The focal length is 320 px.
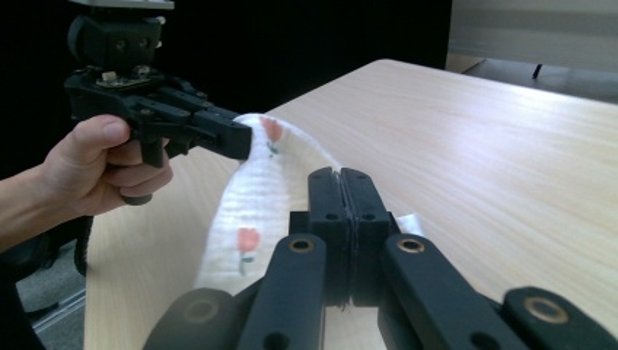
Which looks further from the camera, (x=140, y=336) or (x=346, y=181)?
(x=140, y=336)

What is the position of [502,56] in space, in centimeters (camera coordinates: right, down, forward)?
(88.3, -54.1, 143.5)

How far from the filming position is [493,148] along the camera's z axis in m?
0.359

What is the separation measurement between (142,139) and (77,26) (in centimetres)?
9.0

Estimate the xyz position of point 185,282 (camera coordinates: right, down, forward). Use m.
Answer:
(-0.121, 0.106, 0.312)

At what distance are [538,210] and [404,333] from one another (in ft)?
0.934

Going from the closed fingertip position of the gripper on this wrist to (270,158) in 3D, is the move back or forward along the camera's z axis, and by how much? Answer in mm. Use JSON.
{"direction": "forward", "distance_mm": 89}

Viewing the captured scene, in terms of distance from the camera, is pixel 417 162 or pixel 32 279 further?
pixel 32 279

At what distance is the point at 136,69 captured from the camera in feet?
0.790

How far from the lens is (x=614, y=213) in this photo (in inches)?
10.21

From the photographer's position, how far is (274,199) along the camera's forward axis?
0.191 m

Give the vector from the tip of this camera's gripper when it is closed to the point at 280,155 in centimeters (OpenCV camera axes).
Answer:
(-2.7, -1.9, 9.0)

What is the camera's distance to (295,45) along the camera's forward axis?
1073 millimetres

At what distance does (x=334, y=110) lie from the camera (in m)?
0.529

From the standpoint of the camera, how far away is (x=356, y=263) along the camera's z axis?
0.078 meters

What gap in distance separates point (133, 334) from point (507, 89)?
0.541 m

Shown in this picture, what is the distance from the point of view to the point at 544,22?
4.048ft

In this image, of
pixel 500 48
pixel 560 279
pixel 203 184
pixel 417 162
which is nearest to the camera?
pixel 560 279

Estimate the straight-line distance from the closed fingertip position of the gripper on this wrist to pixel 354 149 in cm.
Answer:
31.6

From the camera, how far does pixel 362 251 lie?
78mm

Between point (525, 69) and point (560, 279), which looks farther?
point (525, 69)

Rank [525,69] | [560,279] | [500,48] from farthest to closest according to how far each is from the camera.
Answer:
[525,69] → [500,48] → [560,279]

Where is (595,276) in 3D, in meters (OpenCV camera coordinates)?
(0.204, 0.072, 0.224)

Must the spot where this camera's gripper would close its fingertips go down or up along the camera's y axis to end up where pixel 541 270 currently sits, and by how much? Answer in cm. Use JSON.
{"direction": "down", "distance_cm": 6.6}

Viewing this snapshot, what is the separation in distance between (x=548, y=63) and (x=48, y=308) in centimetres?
224.9

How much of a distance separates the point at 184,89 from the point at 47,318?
1458 mm

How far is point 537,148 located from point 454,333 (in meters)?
0.377
